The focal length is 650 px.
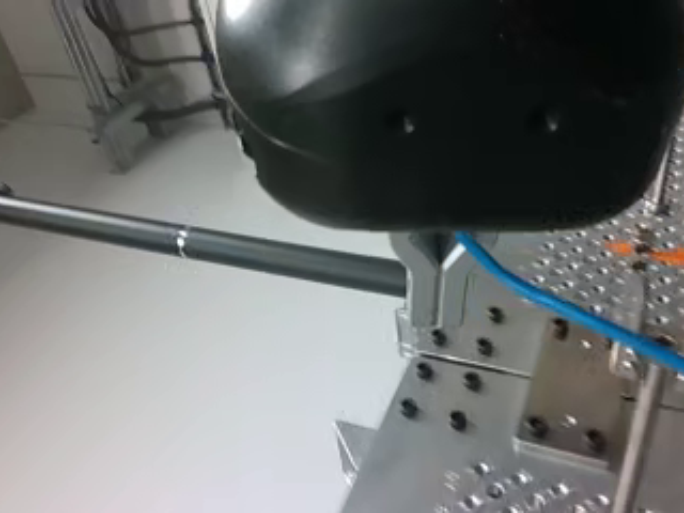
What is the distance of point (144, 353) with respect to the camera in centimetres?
148.1

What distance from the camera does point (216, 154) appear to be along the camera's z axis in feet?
7.026

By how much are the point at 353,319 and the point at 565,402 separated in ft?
3.659

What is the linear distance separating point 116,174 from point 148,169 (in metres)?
0.105

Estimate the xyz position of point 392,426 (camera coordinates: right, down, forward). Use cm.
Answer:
(2.9, 9.8, 36.9)

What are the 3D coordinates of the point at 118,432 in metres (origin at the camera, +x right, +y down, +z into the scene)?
(-0.442, 0.351, 1.318)

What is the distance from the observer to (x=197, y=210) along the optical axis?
1.902 meters

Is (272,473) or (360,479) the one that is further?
(272,473)

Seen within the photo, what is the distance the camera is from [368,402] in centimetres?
128.9

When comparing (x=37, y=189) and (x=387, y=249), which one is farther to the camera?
(x=37, y=189)

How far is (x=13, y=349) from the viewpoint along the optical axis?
1.542 meters

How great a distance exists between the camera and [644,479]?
0.319m

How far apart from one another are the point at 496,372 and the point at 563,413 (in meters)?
0.050

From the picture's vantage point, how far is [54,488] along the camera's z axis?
1232 mm

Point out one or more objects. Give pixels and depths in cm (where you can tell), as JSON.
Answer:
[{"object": "blue cable", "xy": [623, 334]}, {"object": "black rod", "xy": [191, 244], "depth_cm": 59.4}]

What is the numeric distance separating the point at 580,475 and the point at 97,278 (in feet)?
5.180

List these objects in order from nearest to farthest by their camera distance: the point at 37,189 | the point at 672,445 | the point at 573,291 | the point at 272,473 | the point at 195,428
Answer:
the point at 672,445 → the point at 573,291 → the point at 272,473 → the point at 195,428 → the point at 37,189

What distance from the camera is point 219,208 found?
1.892 metres
